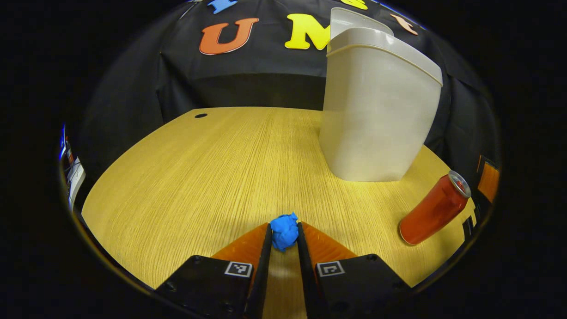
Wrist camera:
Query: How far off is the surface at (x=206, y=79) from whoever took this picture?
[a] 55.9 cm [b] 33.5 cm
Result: [a]
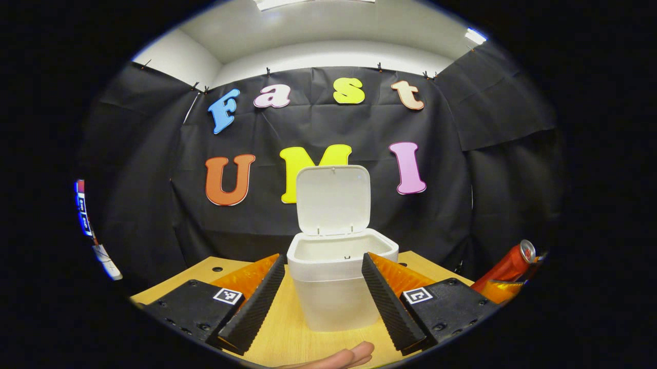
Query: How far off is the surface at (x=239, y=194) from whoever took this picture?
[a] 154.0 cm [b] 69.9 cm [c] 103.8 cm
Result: [b]
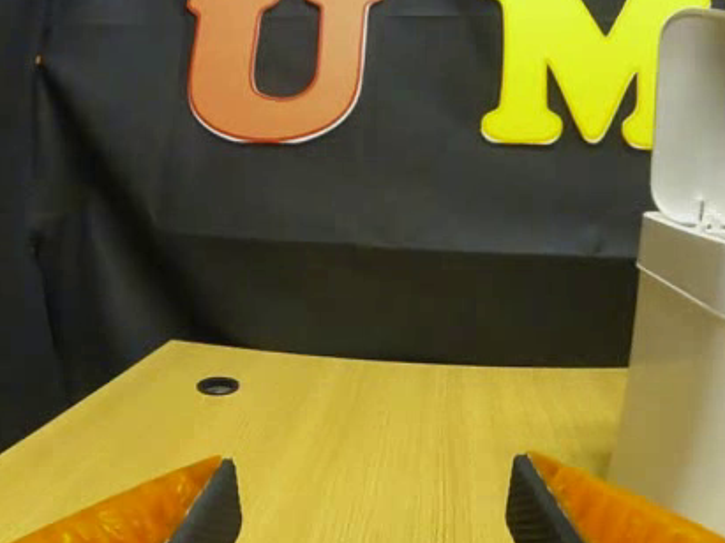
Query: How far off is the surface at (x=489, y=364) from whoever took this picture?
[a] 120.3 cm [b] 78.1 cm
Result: [b]
